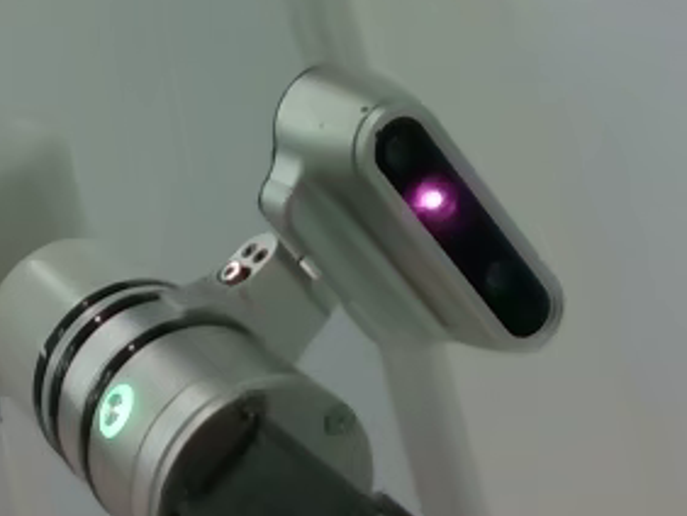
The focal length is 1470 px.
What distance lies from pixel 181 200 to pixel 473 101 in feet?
1.19

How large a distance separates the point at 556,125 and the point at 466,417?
0.32 m

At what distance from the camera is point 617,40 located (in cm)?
79.9

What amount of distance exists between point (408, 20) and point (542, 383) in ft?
0.96

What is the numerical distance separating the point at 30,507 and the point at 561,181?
0.58 meters

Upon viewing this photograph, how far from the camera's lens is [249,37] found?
1306mm

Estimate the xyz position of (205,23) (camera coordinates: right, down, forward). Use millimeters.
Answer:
(-124, -212, 1314)

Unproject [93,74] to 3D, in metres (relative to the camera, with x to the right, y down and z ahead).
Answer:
(-0.225, -0.166, 1.313)

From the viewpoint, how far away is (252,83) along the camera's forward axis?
1.29 m

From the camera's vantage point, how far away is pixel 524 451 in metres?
1.03

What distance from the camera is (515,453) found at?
105.7 cm

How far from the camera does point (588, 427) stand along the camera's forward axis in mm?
931

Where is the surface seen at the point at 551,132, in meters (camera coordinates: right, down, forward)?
(0.126, -0.076, 0.899)

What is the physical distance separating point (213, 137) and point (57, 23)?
7.40 inches

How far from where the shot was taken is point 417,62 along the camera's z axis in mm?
1091

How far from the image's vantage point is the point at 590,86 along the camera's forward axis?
2.756ft

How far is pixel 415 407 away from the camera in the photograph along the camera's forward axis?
3.987 ft
